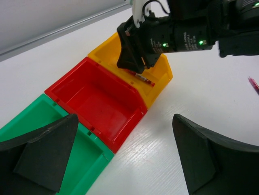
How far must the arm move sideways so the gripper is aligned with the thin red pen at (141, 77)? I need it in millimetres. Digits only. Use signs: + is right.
35
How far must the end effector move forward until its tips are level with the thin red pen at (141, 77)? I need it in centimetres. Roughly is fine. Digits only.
23
